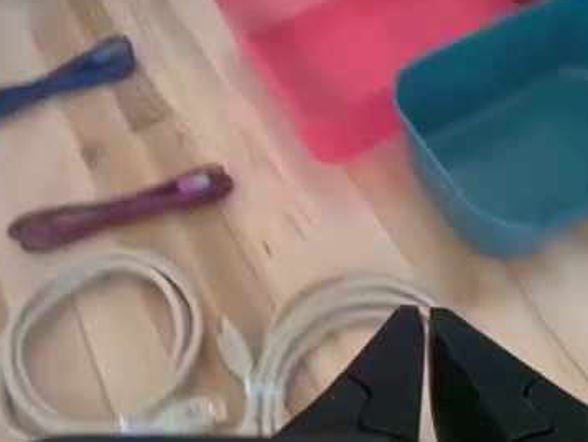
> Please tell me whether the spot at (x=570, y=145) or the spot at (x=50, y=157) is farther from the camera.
Between the spot at (x=570, y=145) and the spot at (x=50, y=157), the greater distance from the camera belongs to the spot at (x=50, y=157).
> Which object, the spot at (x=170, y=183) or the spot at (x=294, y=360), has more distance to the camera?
Between the spot at (x=294, y=360) and the spot at (x=170, y=183), the one that lies farther from the camera is the spot at (x=170, y=183).
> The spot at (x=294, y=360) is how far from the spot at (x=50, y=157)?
Measured in 3D, the distance from the spot at (x=50, y=157) to the spot at (x=294, y=360) is 27.5 cm.
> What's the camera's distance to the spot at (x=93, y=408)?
Along the camera's viewing axis, the spot at (x=93, y=408) is 37.2 cm out.
